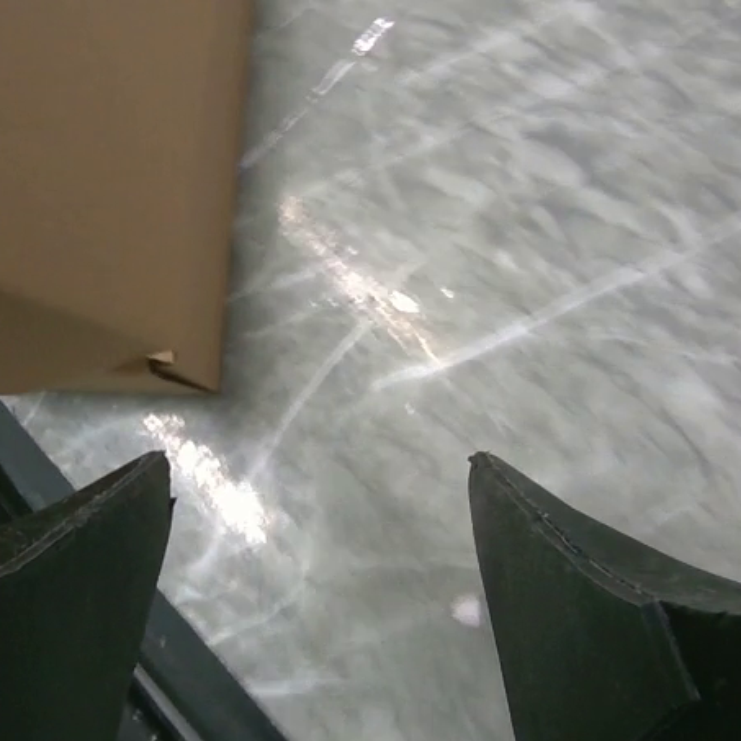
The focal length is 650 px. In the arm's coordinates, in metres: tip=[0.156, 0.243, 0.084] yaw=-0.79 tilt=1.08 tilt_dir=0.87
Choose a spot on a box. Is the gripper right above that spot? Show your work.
Box: at (22, 164)
Going straight down, the gripper lands at: (365, 484)
Error right in the picture ≈ -0.063 m
Error up in the picture ≈ 0.068 m
Picture right, in the arm's axes = (cos(yaw), sin(yaw)) = (cos(-0.79), sin(-0.79)) = (0.704, -0.710)
Picture up, in the arm's axes = (-sin(yaw), cos(yaw)) = (0.710, 0.704)
Move = error right · picture right + error up · picture up = -0.063 · (0.704, -0.710) + 0.068 · (0.710, 0.704) = (0.004, 0.093) m
New position = tip + move = (0.156, 0.243) + (0.004, 0.093) = (0.160, 0.336) m
Length of the move = √(0.004² + 0.093²) = 0.093 m
Lined up (within 0.02 m)? 0.093 ≥ 0.02, so no
